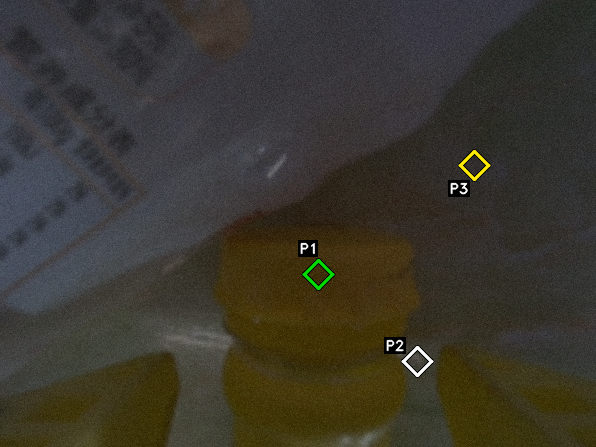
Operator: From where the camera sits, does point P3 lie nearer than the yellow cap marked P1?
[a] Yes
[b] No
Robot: b
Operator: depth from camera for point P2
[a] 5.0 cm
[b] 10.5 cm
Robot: b
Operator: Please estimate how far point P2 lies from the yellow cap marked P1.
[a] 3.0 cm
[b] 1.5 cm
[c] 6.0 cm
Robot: c
